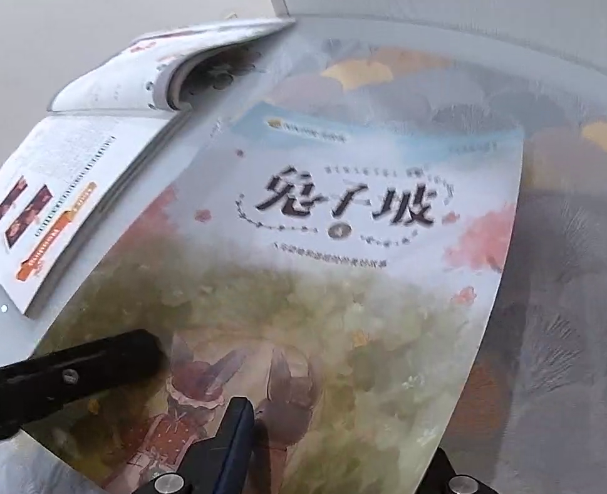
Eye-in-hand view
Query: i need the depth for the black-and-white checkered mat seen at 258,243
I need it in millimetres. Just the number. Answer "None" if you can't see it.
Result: None
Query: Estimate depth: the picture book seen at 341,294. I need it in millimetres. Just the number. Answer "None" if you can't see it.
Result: 134
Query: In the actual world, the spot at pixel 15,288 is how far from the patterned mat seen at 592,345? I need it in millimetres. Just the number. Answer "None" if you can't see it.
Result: 348
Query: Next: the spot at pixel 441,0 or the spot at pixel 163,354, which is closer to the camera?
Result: spot at pixel 163,354
